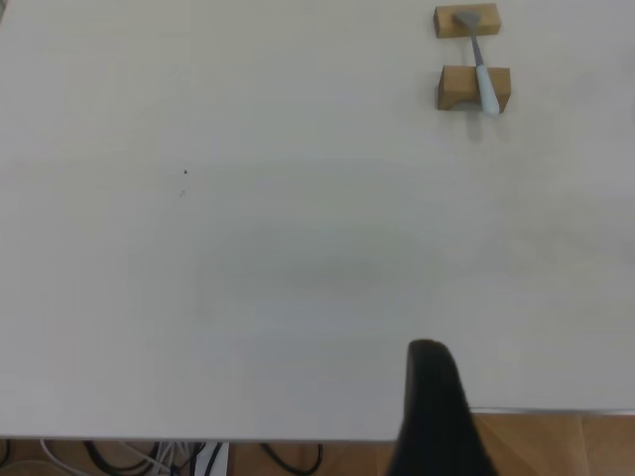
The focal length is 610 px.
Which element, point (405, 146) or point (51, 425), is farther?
point (405, 146)

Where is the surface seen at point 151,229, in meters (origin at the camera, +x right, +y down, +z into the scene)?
(-0.151, -0.014, 0.532)

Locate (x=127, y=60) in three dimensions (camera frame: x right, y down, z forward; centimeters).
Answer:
(-19.9, -18.7, 62.1)

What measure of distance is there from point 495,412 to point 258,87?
0.368 meters

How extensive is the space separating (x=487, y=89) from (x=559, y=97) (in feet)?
0.278

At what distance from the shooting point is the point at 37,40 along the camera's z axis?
0.638 meters

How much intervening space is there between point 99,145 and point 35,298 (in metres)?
0.156

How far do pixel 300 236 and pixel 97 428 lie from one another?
0.217 metres

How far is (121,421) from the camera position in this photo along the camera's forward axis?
1.506 ft

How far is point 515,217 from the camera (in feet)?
1.715

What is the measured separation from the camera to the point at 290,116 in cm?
58.1

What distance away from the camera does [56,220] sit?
21.25 inches

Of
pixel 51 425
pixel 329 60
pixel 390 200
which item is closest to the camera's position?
pixel 51 425

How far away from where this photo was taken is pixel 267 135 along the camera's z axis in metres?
0.573

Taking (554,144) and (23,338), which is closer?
(23,338)

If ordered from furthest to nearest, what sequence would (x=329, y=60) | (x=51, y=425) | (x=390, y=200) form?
(x=329, y=60)
(x=390, y=200)
(x=51, y=425)

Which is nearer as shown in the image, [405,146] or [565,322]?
[565,322]

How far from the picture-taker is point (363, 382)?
46.4cm

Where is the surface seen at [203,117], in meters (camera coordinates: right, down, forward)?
(-0.115, -0.123, 0.585)

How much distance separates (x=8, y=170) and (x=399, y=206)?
1.182ft

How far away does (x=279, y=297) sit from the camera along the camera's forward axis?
498 mm

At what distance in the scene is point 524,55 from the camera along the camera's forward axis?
60.5 centimetres

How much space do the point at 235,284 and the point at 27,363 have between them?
0.565 feet
